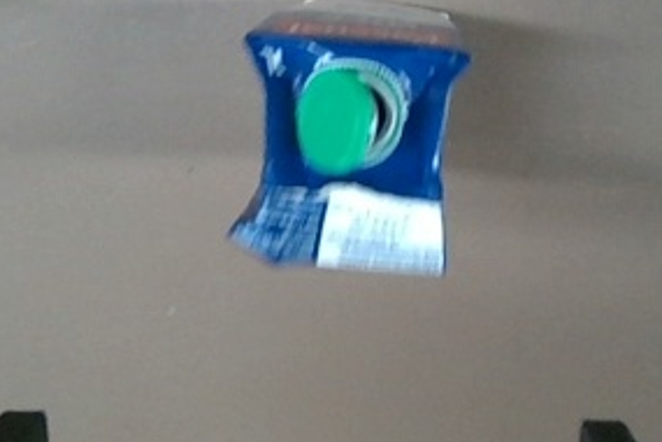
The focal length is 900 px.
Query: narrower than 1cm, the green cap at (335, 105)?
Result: Nope
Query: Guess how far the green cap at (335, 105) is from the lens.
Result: 26cm
